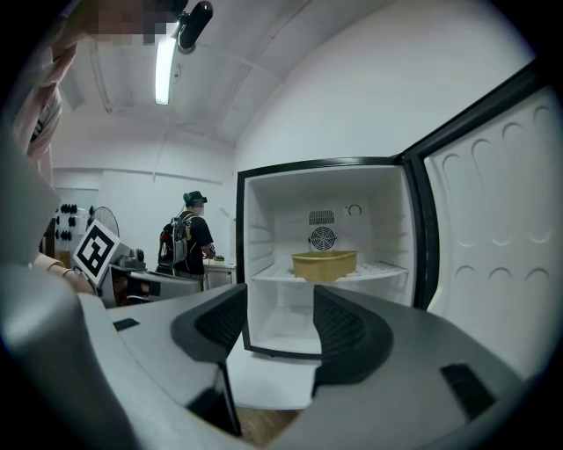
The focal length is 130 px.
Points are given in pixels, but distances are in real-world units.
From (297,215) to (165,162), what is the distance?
2.640m

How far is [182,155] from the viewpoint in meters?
1.931

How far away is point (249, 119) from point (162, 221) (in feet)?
7.436

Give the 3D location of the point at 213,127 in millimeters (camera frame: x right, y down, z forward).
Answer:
(-1364, -1857, 2112)

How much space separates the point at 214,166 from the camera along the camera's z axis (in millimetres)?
2298

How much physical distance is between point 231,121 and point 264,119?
84.5 cm

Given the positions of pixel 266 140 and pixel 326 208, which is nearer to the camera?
pixel 326 208

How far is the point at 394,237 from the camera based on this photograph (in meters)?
0.277

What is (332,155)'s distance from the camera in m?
0.802

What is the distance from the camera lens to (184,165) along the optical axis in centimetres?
195.4

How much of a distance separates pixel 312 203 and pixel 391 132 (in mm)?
619

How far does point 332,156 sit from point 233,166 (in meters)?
2.296

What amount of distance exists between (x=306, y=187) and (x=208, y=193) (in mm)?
2356

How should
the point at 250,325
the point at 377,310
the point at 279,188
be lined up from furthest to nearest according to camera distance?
1. the point at 279,188
2. the point at 250,325
3. the point at 377,310

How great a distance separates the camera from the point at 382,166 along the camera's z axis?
24.2cm

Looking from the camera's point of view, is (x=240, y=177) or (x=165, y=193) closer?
(x=240, y=177)

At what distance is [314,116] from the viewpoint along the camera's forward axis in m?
0.909

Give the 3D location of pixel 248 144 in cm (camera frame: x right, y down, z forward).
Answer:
(-56.4, -128.1, 197.3)

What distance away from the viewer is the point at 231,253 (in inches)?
88.01

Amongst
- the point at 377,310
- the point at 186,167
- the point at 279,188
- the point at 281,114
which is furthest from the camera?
the point at 186,167

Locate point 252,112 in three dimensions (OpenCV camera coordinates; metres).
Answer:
(-0.502, -1.841, 1.836)

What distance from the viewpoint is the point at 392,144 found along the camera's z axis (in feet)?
1.666

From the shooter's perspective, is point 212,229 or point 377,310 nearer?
point 377,310
